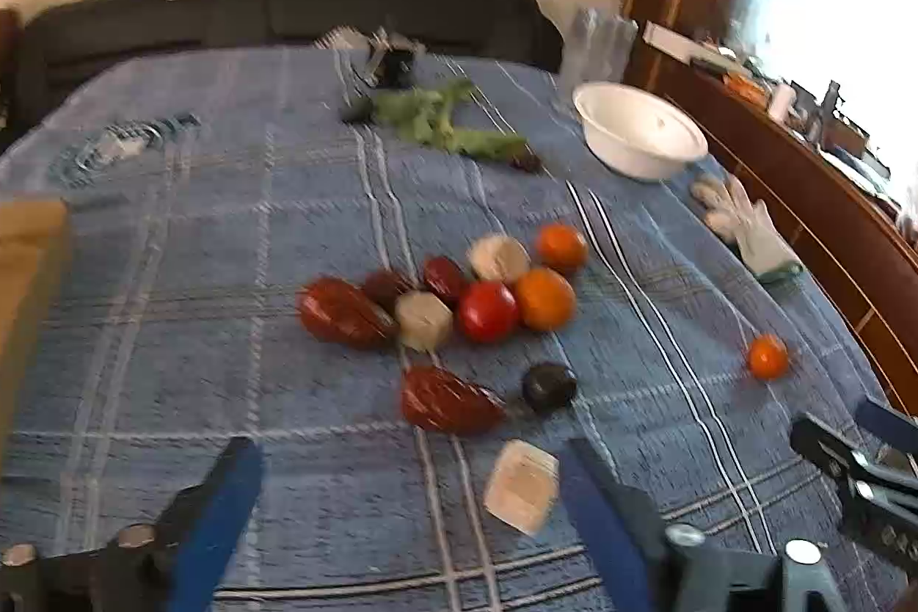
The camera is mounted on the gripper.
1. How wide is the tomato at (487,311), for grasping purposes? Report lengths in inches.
About 1.2 in.
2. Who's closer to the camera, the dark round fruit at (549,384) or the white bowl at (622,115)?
The dark round fruit.
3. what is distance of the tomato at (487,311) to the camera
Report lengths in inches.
About 8.5 in.
